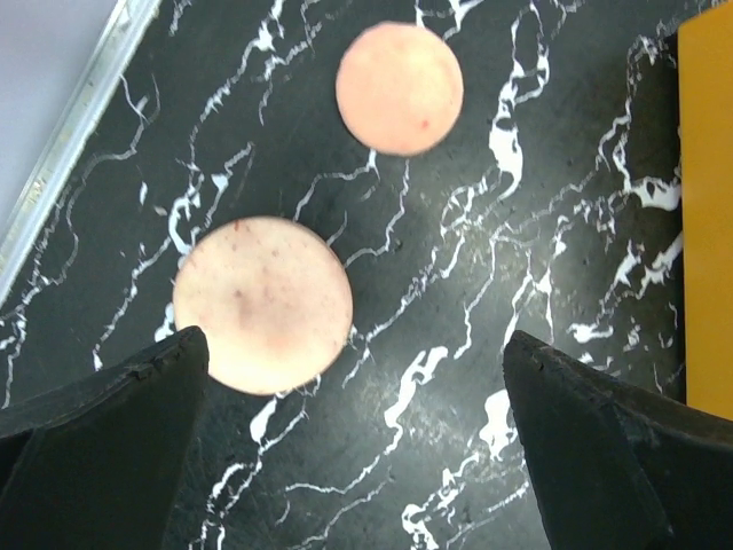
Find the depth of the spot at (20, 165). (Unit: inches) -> 9.5 in
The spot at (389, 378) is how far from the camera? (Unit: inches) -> 10.3 in
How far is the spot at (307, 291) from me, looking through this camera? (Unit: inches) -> 9.5 in
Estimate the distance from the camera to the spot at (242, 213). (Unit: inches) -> 9.7 in
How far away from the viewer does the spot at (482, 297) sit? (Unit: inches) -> 10.0 in
